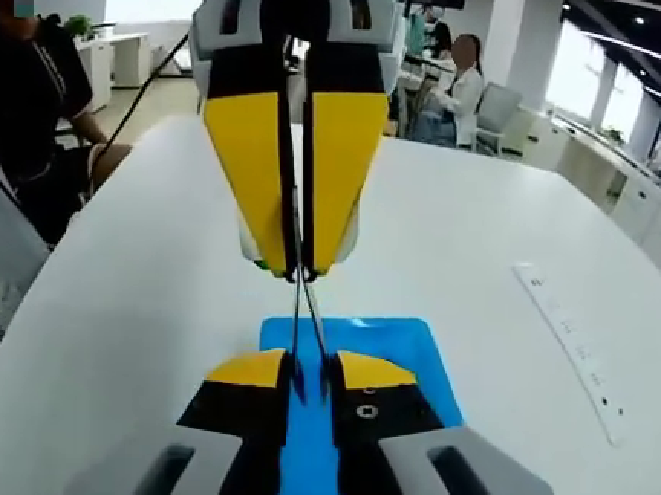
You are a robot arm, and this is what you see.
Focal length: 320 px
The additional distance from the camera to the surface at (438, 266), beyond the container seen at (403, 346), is 13.4 cm.
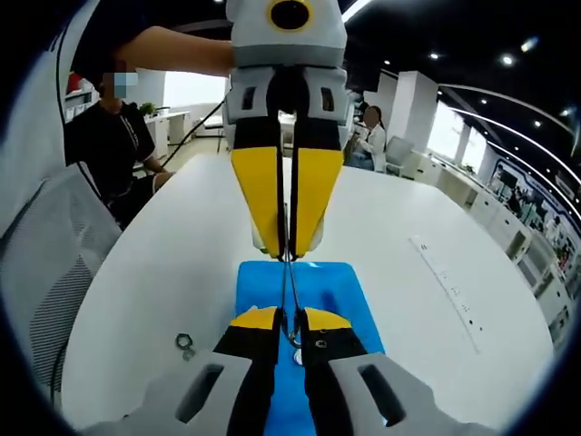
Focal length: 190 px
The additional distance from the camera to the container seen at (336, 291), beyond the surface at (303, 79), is 11.4 cm.
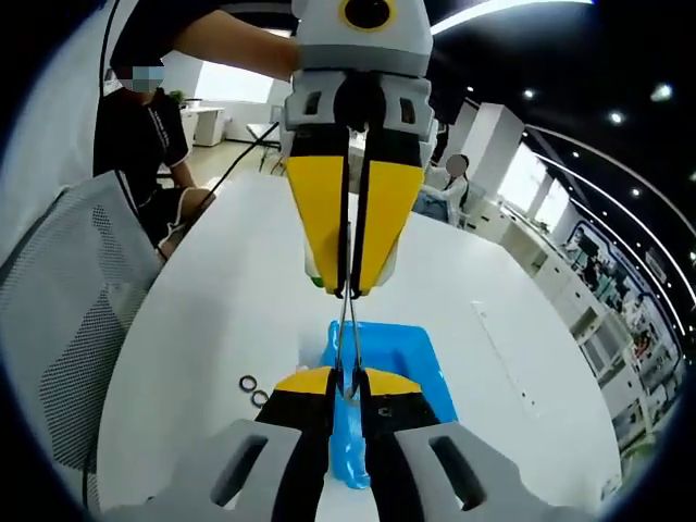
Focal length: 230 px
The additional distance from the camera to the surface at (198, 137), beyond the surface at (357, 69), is 274.6 cm.
